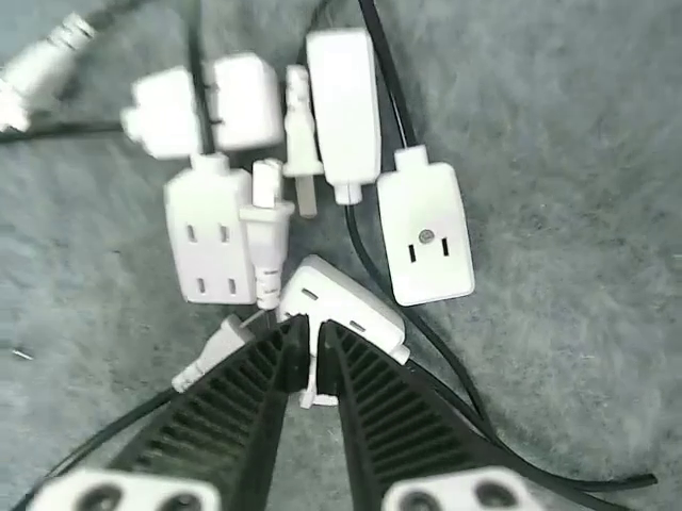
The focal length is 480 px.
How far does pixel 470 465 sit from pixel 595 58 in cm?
15.7

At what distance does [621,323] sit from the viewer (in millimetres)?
193

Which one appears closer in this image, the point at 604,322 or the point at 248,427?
the point at 248,427

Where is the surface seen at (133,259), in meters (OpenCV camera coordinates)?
(-0.091, 0.001, 0.202)

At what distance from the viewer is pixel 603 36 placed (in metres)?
0.173

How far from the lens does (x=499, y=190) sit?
0.186 metres

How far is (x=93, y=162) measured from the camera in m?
0.194

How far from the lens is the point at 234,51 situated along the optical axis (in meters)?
0.183

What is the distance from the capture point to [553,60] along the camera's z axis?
0.176 m

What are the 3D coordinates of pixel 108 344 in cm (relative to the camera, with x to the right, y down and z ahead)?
(-10.6, 3.9, 21.1)

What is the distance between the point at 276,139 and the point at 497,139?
0.272 feet

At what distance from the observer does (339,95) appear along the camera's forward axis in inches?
6.43

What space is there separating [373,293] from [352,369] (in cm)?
8.7

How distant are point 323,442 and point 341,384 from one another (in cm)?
11.3

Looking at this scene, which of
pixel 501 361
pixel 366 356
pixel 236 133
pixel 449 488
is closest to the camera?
pixel 449 488

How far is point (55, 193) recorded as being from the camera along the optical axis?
0.198 m

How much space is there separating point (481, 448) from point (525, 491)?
0.012 metres

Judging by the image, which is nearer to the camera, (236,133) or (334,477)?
(236,133)

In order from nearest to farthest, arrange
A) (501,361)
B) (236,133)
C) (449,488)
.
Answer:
1. (449,488)
2. (236,133)
3. (501,361)

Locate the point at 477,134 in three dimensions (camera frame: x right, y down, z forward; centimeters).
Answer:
(4.8, -4.6, 18.3)

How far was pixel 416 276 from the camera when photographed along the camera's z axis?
0.589ft

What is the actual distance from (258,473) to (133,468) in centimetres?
2.2

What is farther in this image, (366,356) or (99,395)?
(99,395)
